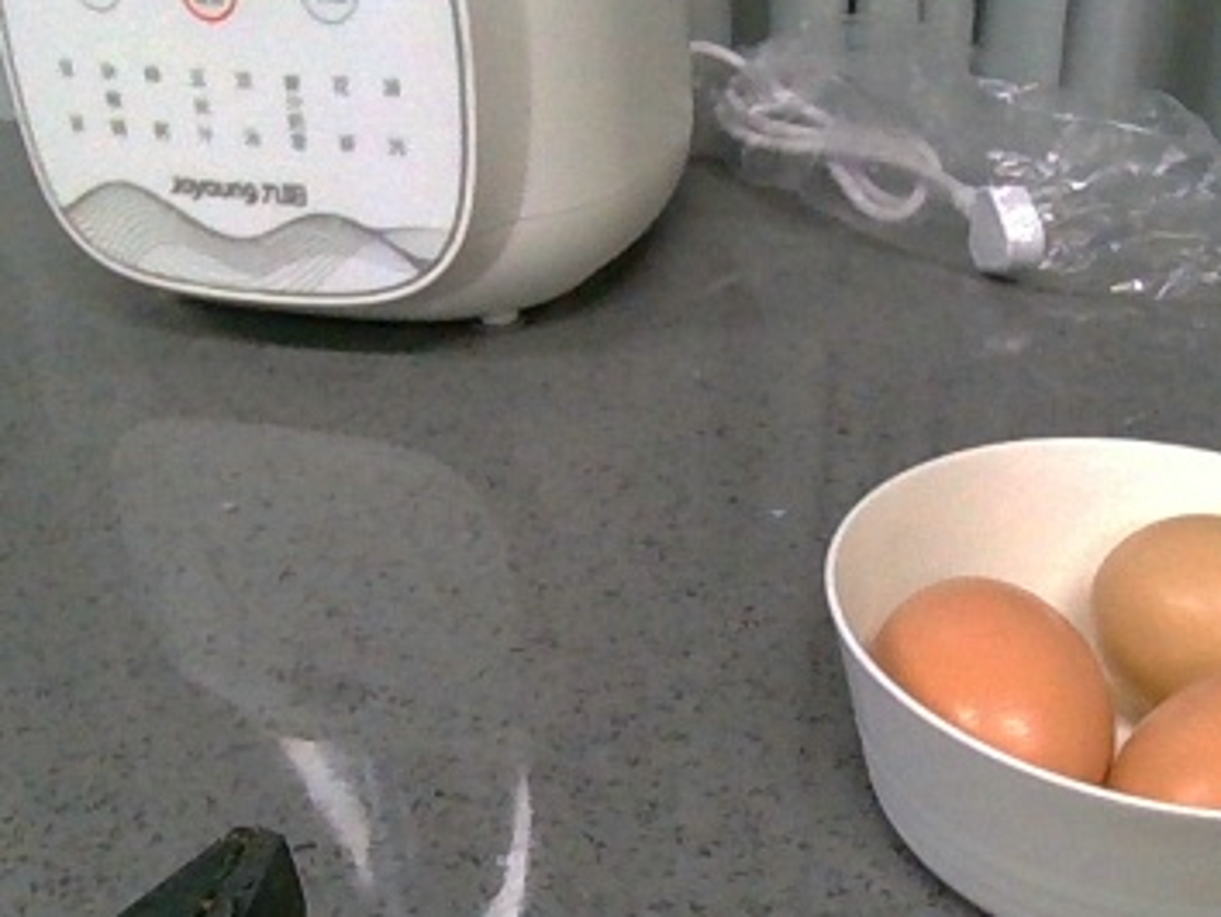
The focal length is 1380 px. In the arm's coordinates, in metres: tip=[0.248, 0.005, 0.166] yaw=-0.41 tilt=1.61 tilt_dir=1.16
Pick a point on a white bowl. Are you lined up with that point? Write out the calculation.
White bowl: at (1188, 877)
Spot straight below the gripper: below the picture
Error right in the picture ~ 0.059 m
Error up in the picture ~ 0.080 m
Picture right, in the arm's axes = (cos(yaw), sin(yaw)) = (cos(-0.41), sin(-0.41)) = (0.917, -0.399)
Picture up, in the arm's axes = (-sin(yaw), cos(yaw)) = (0.399, 0.917)
Move = error right * picture right + error up * picture up = 0.059 * (0.917, -0.399) + 0.080 * (0.399, 0.917) = (0.086, 0.050) m
New position = tip + move = (0.248, 0.005) + (0.086, 0.050) = (0.334, 0.055) m
Length of the move = sqrt(0.086**2 + 0.050**2) = 0.099 m
Lined up (within 0.02 m)? 0.099 >= 0.02, so no
